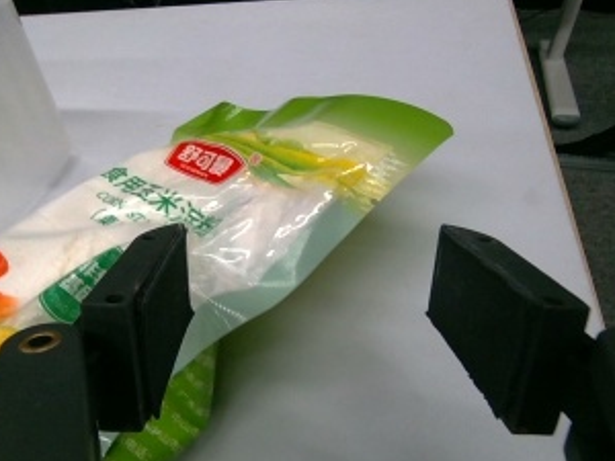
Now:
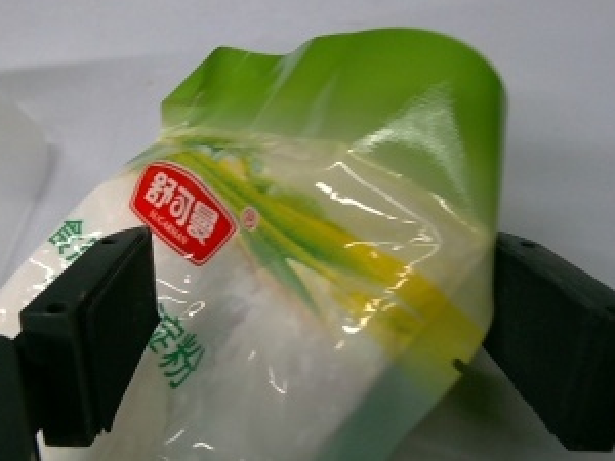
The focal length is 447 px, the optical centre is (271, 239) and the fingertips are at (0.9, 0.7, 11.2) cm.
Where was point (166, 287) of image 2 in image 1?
[192, 197]
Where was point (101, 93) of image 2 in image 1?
[118, 129]
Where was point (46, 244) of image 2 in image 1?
[97, 177]
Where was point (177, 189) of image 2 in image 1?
[202, 152]
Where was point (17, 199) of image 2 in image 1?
[36, 186]
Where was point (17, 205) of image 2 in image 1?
[35, 189]
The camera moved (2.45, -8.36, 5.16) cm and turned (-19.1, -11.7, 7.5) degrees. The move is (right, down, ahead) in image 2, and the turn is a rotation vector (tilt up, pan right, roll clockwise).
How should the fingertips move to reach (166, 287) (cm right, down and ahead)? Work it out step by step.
Same point in image 1: (192, 197)
Lens distortion: small
Corrected for the turn = (192, 197) rotated by (19.1, 11.7, -7.5) degrees = (266, 44)
Parallax in y = 44 - 287 = -243 px
Pixels from centre = 44 - 239 = -195 px
Depth = (focal length * move down - pixels from centre * move ahead) / parallax = (447 * (-8.36) - (-195) * 5.16) / (-243) = (-3736.92 - (-1006.2)) / (-243) = -2730.72 / (-243) = 11.2 cm
Right of the camera = (x - centre x) * depth / focal length = (166 - 271) * 11.2 / 447 = -2.6 cm
Down from the camera = (y - centre y) * depth / focal length = (287 - 239) * 11.2 / 447 = 1.2 cm
Offset = (right, down, depth) - fingertips = (-2.6, 1.2, 11.2) - (0.9, 0.7, 11.2) = (-3.5, 0.5, 0.0) cm
Is that point where the fingertips would close? maybe
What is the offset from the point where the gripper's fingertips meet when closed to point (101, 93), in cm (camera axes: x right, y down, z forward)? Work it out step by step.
Same point in image 1: (118, 129)
Lens distortion: small
Corrected for the turn = (118, 129) rotated by (19.1, 11.7, -7.5) degrees = (177, -20)
Parallax in y = -20 - 93 = -113 px
Pixels from centre = -20 - 239 = -259 px
Depth = (focal length * move down - pixels from centre * move ahead) / parallax = (447 * (-8.36) - (-259) * 5.16) / (-113) = (-3736.92 - (-1336.44)) / (-113) = -2400.48 / (-113) = 21.2 cm
Right of the camera = (x - centre x) * depth / focal length = (101 - 271) * 21.2 / 447 = -8.1 cm
Down from the camera = (y - centre y) * depth / focal length = (93 - 239) * 21.2 / 447 = -6.9 cm
Offset = (right, down, depth) - fingertips = (-8.1, -6.9, 21.2) - (0.9, 0.7, 11.2) = (-9.0, -7.6, 10.0) cm
Is that point where the fingertips would close? no
